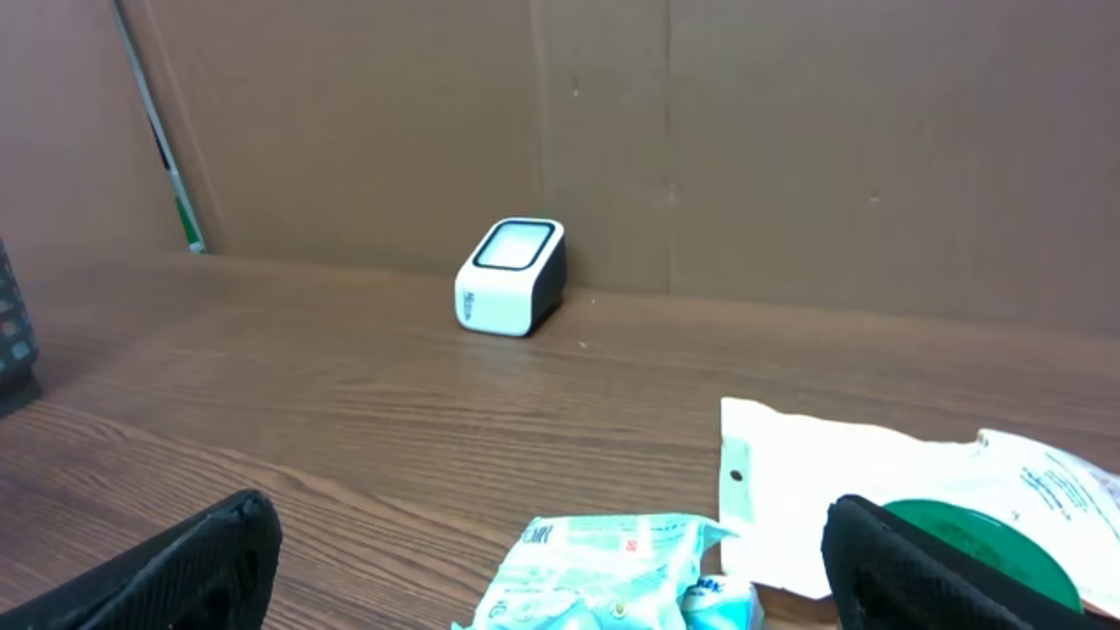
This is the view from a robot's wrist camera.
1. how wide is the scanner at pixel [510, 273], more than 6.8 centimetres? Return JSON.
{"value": true}
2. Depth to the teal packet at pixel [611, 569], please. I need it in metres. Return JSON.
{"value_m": 0.260}
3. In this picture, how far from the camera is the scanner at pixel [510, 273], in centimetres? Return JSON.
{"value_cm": 56.4}
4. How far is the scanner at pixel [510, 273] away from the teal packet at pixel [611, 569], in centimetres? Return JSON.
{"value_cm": 34.9}
